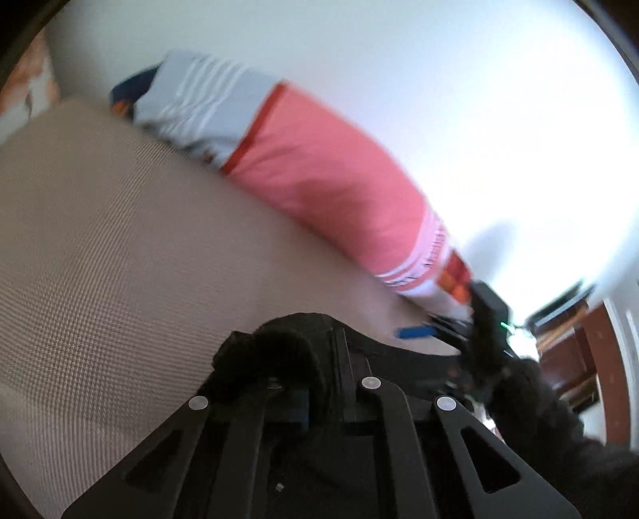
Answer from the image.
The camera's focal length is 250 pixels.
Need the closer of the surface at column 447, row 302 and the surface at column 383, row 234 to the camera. The surface at column 383, row 234 is closer.
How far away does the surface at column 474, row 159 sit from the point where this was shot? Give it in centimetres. I'd say 35.4 cm.
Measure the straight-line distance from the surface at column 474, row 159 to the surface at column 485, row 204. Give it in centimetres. They're about 12.8 cm apart.
